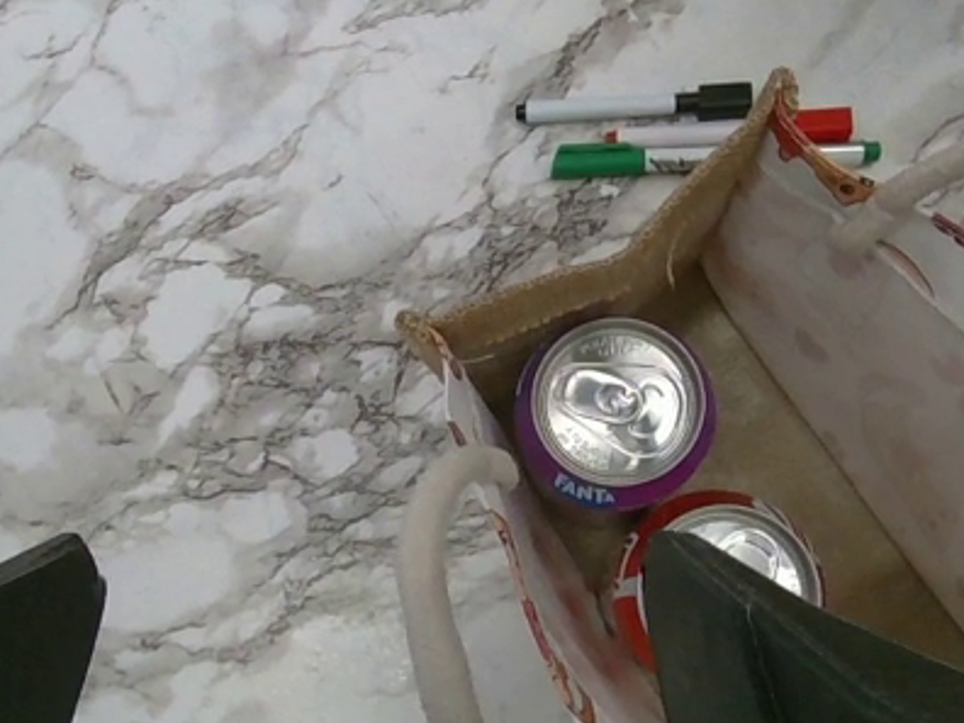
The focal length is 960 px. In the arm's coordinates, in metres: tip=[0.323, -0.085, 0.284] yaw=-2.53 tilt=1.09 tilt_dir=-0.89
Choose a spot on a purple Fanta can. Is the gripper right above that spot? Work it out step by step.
Purple Fanta can: at (612, 410)
Where the gripper would land: (411, 571)
Error right in the picture ≈ 0.049 m
Error up in the picture ≈ 0.056 m
Picture right, in the arm's axes = (cos(yaw), sin(yaw)) = (cos(-2.53), sin(-2.53)) = (-0.819, -0.574)
Picture up, in the arm's axes = (-sin(yaw), cos(yaw)) = (0.574, -0.819)
Move = error right × picture right + error up × picture up = 0.049 × (-0.819, -0.574) + 0.056 × (0.574, -0.819) = (-0.008, -0.074) m
Target = tip + move = (0.323, -0.085) + (-0.008, -0.074) = (0.315, -0.159) m
Length of the move = √((-0.008)² + (-0.074)²) = 0.074 m
Lined up (within 0.02 m)? 0.074 ≥ 0.02, so no
